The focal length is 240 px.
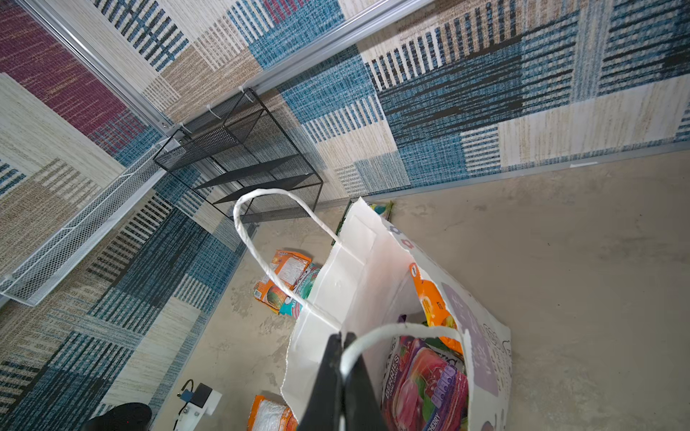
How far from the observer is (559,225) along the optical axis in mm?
423

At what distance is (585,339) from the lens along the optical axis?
0.32m

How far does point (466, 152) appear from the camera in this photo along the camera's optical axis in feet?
1.85

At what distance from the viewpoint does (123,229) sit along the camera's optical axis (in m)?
0.66

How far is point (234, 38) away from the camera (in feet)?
1.65

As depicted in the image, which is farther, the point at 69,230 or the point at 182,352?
the point at 182,352

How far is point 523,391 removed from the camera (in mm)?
322

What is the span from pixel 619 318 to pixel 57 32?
3.934 ft

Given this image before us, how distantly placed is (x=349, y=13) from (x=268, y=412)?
69.5 centimetres

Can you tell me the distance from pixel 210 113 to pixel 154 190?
300 mm

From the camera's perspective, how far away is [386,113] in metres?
0.55

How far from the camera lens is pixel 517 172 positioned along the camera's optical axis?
0.54 meters

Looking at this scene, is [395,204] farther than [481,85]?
Yes

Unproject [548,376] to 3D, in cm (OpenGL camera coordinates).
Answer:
(27.4, -20.3, -32.0)

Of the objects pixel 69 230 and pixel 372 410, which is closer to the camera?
pixel 372 410

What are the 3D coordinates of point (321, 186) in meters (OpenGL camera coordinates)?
(-0.058, 0.074, -0.720)

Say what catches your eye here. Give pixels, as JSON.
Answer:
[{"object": "white flower-printed paper bag", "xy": [350, 268]}, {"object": "pink berry packet", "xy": [425, 376]}]

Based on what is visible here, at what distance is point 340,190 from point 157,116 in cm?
58.5
